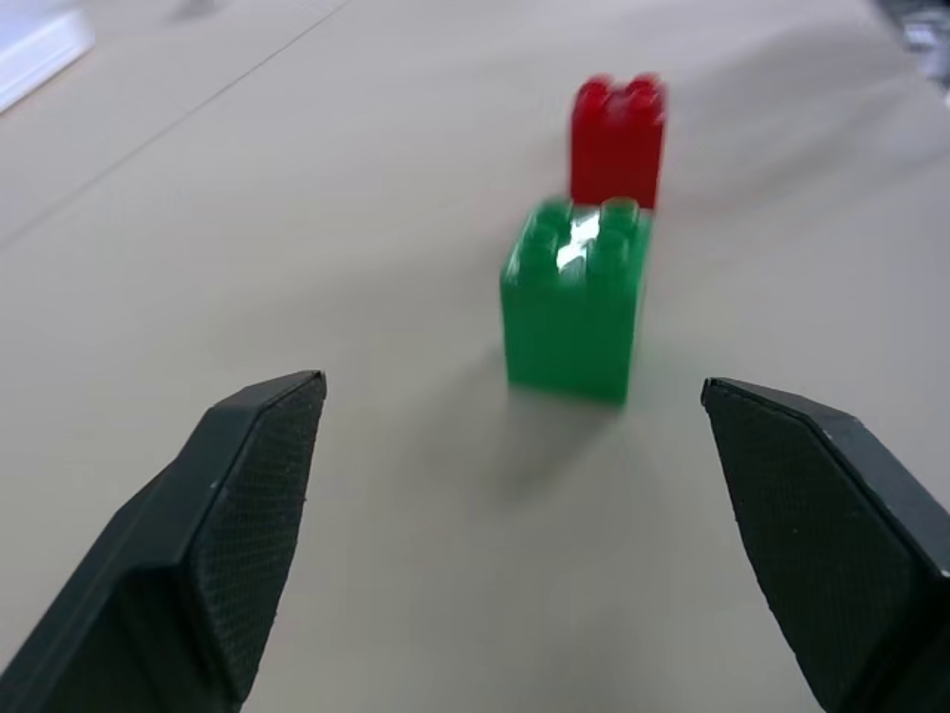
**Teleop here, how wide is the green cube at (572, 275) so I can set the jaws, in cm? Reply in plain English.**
A gripper closing on the green cube at (572, 275) needs an opening of about 3.3 centimetres.

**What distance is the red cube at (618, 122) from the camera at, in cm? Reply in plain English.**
Measured from the camera, the red cube at (618, 122) is 20.1 centimetres away.

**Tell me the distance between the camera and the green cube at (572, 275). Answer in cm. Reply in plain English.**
The green cube at (572, 275) appears at a camera distance of 13.9 centimetres.

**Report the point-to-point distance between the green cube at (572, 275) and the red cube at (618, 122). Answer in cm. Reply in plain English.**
A straight line from the green cube at (572, 275) to the red cube at (618, 122) would be 9.1 centimetres long.

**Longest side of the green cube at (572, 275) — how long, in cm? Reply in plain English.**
Measured end to end, the green cube at (572, 275) is approximately 4.9 centimetres.

